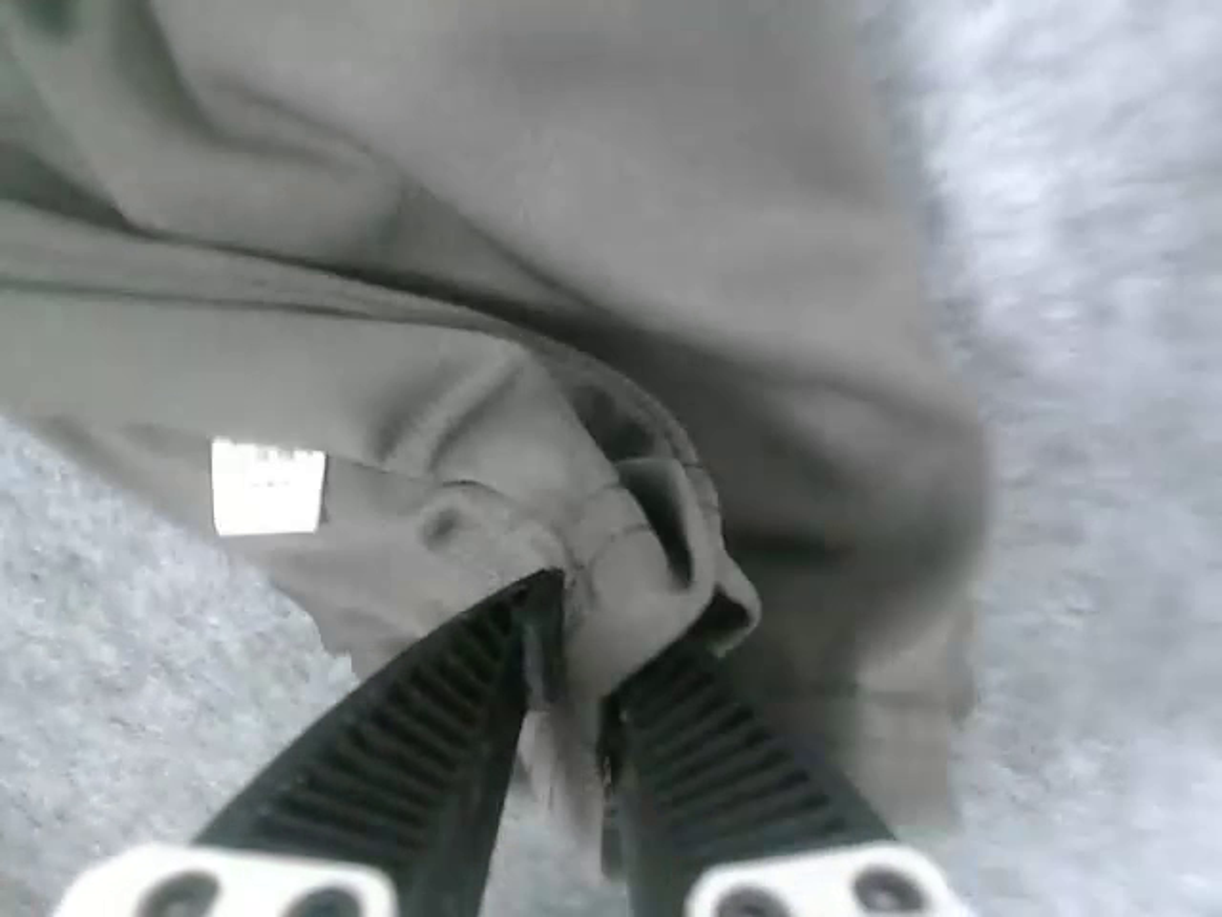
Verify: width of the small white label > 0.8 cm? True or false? true
